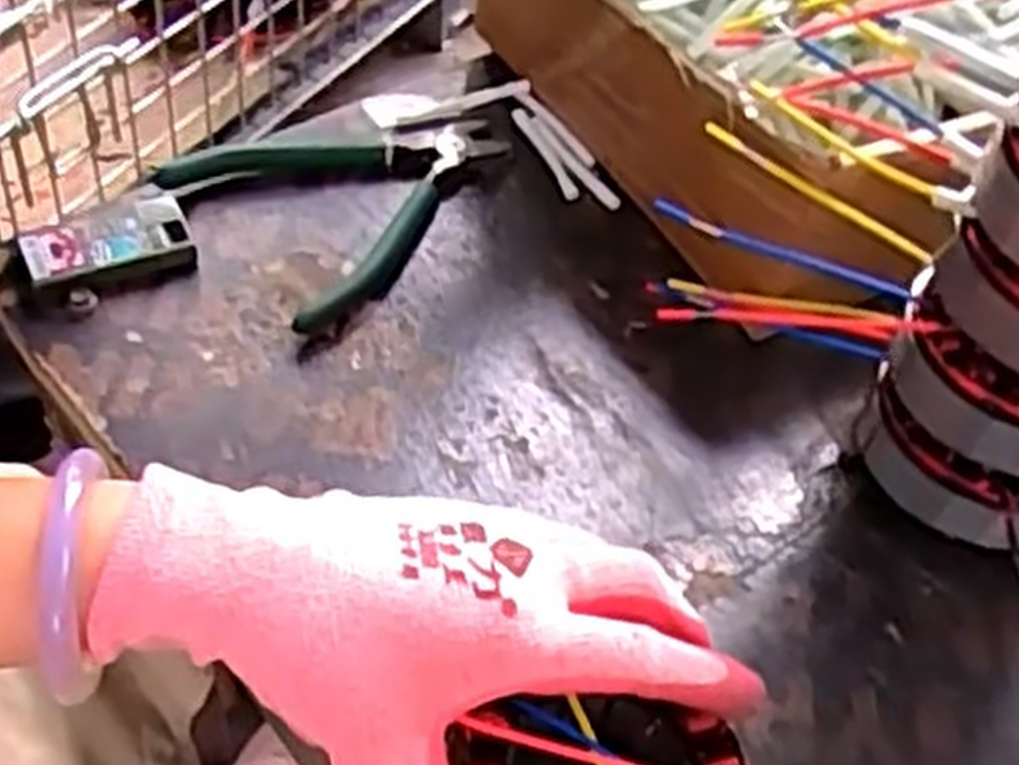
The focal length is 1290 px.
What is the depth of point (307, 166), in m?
0.546
